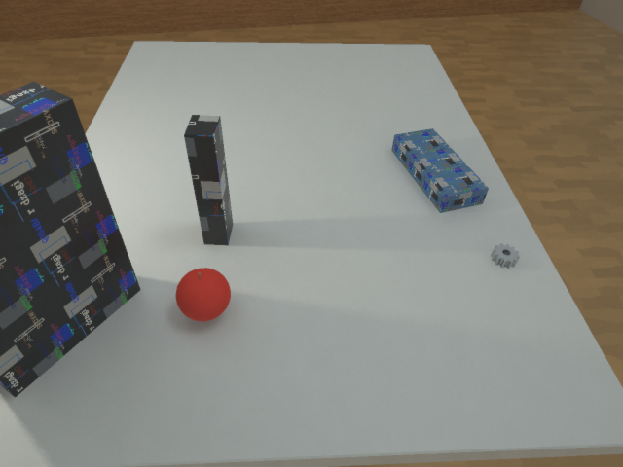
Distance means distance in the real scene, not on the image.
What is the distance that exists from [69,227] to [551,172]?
8.060 ft

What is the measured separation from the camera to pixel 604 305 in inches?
71.26

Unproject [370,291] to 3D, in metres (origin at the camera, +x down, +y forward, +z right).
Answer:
(0.084, 0.673, 0.085)

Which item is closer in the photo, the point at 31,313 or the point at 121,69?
the point at 31,313

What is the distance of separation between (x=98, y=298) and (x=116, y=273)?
3.7 centimetres

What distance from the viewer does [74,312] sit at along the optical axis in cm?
56.8

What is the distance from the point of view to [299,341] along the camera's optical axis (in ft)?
2.00

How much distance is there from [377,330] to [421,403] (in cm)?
11.0

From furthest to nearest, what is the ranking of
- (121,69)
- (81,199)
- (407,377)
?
(121,69)
(407,377)
(81,199)

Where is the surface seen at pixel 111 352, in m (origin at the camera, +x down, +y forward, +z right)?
(0.151, 0.589, -0.253)

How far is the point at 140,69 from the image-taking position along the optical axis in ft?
3.75

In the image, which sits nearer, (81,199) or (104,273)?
(81,199)

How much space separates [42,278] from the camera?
50.7 cm

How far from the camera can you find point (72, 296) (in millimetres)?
555

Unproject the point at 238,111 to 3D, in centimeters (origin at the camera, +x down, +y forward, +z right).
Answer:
(-26.7, 101.7, -16.0)

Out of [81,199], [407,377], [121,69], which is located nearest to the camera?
[81,199]

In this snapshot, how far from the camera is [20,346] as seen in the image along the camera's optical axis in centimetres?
52.0

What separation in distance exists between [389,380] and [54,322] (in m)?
0.41

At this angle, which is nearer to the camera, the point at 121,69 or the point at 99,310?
the point at 99,310

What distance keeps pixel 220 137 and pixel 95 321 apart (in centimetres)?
29.2

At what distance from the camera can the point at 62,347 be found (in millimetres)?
575

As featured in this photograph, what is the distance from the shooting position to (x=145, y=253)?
28.00 inches

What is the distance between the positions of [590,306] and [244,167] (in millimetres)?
1576
